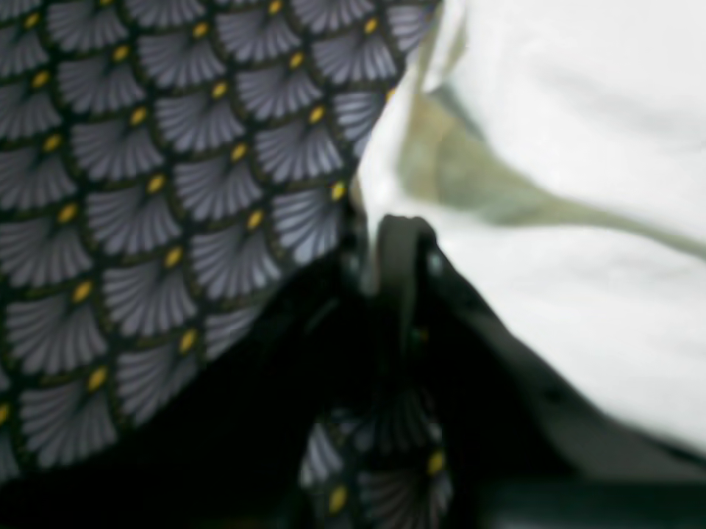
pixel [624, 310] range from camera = 4.3 inches
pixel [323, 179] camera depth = 5.0 inches
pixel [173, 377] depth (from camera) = 4.6 inches
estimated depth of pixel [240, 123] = 5.3 inches
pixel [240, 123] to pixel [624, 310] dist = 5.2 inches
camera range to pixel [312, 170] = 5.1 inches
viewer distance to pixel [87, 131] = 5.5 inches
